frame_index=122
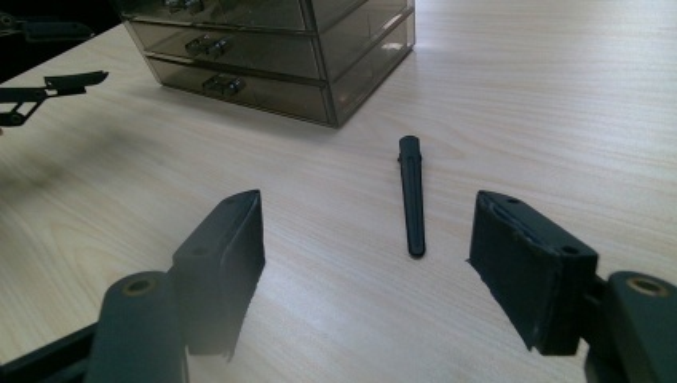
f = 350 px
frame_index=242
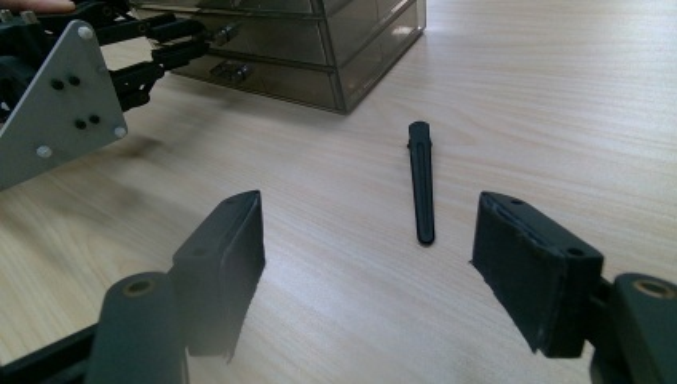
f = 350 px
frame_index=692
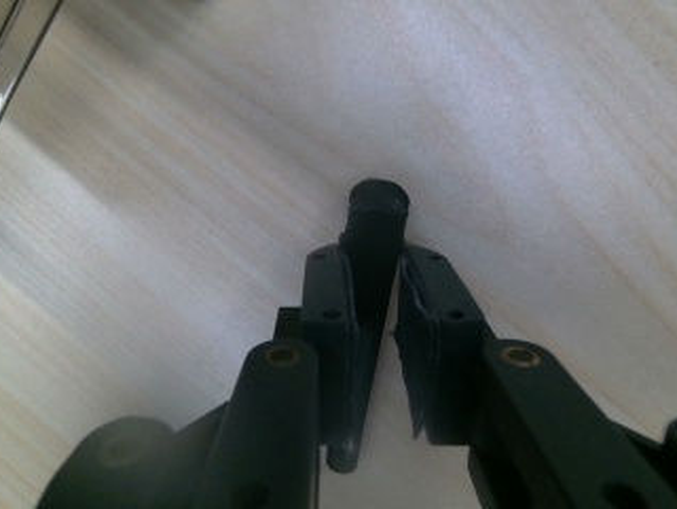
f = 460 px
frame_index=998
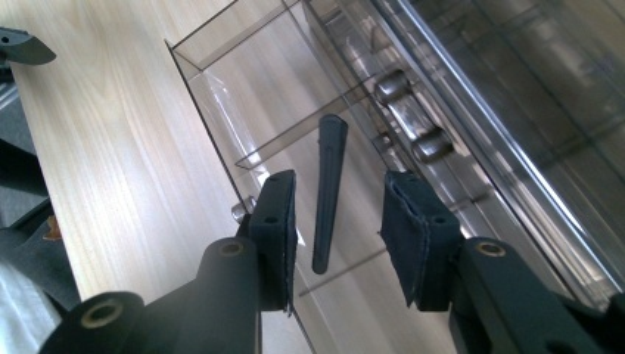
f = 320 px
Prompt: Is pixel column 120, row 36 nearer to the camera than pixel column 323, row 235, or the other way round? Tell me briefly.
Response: Looks like pixel column 323, row 235.

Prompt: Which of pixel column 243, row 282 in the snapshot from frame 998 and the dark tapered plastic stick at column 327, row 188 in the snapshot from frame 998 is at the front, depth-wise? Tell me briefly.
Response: Pixel column 243, row 282 in the snapshot from frame 998 sits closer.

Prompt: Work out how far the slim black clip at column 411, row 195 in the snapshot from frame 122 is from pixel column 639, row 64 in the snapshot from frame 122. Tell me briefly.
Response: Somewhere around 0.196 m.

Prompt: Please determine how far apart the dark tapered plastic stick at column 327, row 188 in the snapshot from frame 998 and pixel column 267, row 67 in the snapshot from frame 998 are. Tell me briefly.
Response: About 0.113 m, straight-line.

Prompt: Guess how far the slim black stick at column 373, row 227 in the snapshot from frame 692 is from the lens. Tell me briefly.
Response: I'd say 0.087 m.

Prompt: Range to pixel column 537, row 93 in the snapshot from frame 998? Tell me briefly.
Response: Roughly 0.185 m from the viewpoint.

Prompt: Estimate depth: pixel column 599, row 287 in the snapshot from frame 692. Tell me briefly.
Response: Around 0.112 m.

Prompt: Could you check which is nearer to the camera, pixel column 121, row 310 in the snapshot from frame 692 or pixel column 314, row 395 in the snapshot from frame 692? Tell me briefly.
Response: Pixel column 314, row 395 in the snapshot from frame 692 is closer.

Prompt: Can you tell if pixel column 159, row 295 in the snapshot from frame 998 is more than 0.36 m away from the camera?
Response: no

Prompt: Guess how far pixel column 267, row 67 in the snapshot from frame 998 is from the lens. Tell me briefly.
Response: Pixel column 267, row 67 in the snapshot from frame 998 sits about 0.224 m away.

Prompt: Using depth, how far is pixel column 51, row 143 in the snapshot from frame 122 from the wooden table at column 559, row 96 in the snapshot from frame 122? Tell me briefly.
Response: roughly 0.431 m

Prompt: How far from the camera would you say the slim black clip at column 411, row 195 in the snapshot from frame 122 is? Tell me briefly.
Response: Maybe 0.191 m.

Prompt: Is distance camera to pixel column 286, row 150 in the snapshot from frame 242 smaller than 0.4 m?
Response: yes

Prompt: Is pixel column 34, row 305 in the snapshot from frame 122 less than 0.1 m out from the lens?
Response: no

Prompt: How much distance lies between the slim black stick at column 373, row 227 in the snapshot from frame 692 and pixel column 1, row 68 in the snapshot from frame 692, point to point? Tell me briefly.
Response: My estimate is 0.103 m.

